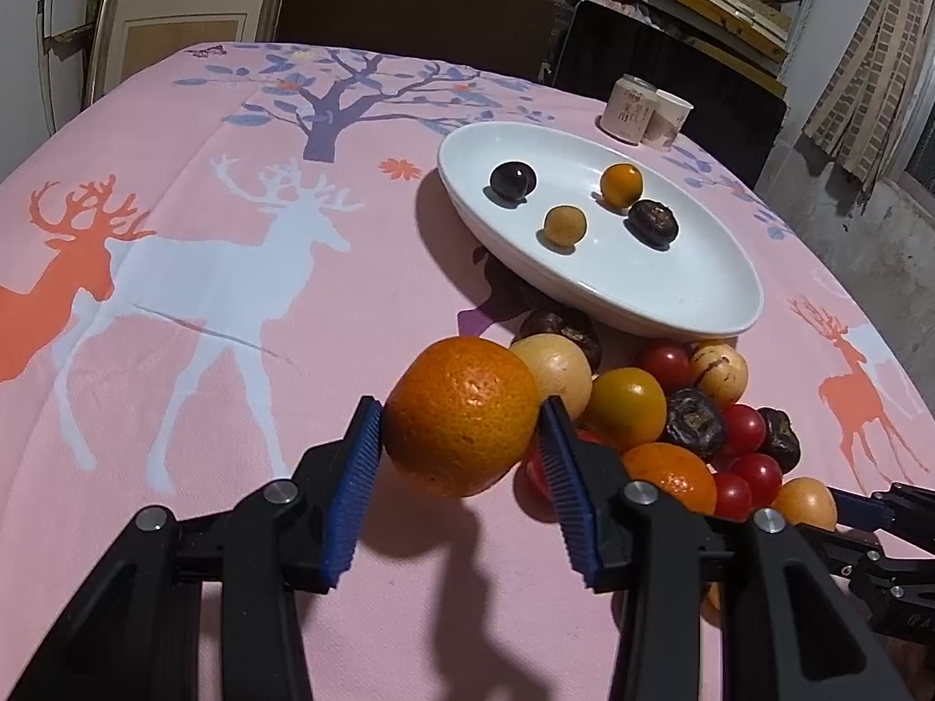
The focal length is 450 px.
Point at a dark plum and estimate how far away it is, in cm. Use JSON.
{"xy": [513, 182], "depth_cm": 29.4}
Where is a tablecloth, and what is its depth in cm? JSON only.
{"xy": [176, 271], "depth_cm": 18.6}
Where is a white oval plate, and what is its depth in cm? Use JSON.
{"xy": [682, 307], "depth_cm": 27.3}
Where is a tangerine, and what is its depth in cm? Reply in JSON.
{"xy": [461, 417], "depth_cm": 9.8}
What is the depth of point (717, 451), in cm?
17.8
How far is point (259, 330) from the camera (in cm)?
17.9
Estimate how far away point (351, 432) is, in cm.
10.2
